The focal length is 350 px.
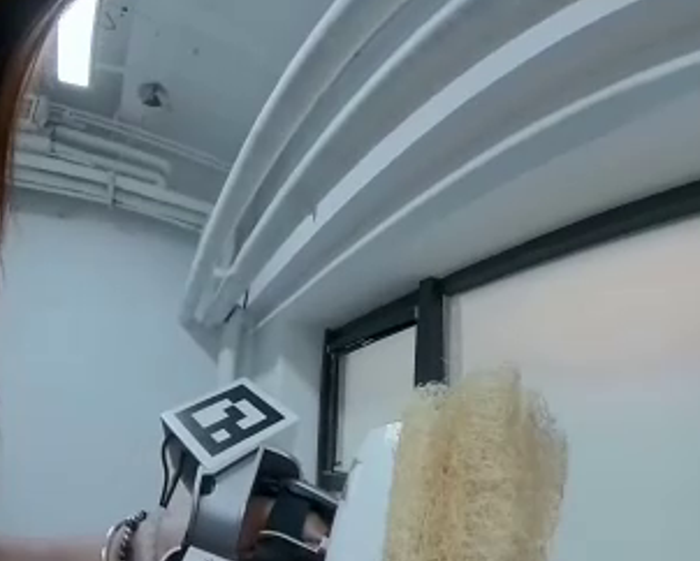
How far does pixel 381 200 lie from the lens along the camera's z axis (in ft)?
4.227

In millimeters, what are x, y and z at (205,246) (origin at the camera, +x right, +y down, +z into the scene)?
(-739, -192, 1884)

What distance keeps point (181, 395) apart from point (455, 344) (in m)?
2.041

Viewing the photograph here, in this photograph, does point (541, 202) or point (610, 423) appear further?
point (541, 202)

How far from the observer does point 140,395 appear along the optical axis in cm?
229.1

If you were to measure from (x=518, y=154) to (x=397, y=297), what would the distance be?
0.913 meters

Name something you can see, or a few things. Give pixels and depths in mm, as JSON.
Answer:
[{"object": "loofah", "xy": [464, 522], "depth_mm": 73}]

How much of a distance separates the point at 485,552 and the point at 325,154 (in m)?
1.211

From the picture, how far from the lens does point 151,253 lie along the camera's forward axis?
271.1cm

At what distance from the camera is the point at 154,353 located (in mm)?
2453

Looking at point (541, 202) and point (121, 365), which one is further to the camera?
point (121, 365)

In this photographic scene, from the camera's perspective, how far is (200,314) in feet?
8.588

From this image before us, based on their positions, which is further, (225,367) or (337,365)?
(225,367)

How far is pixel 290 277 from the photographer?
1812 millimetres

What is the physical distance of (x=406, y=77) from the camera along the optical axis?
0.901 meters

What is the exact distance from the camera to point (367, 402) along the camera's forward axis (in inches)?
65.03

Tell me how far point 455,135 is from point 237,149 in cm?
209.5

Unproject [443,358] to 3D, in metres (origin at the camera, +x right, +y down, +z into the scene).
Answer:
(0.358, 0.291, 1.306)
